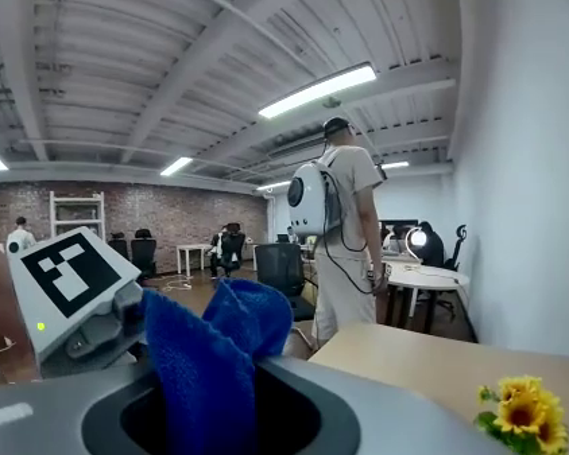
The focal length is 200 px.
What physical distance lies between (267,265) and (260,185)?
3.924 meters

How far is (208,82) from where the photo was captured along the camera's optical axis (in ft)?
6.839

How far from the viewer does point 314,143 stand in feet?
11.913

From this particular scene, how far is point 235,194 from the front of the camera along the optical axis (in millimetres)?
5774

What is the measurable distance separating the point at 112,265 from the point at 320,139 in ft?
12.595

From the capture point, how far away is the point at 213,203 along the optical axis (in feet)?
17.804

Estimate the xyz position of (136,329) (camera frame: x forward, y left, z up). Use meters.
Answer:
(0.109, 0.104, -0.073)

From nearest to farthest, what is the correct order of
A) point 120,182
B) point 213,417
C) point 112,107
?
point 213,417 < point 112,107 < point 120,182

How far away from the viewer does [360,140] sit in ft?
12.753

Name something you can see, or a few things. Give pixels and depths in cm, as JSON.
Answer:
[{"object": "cloth", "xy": [202, 397], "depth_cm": 5.9}, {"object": "backpack", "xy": [333, 221], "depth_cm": 102.4}]

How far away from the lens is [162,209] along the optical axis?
168.35 inches

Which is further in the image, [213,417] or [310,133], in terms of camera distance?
[310,133]

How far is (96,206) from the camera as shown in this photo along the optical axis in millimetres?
2833

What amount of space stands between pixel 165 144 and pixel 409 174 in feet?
16.540

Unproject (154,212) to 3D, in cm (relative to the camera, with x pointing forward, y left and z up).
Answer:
(411.0, 298.5, 43.6)

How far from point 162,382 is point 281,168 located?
16.714 ft

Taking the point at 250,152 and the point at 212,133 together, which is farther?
the point at 250,152

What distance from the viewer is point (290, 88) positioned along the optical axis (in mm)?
2474
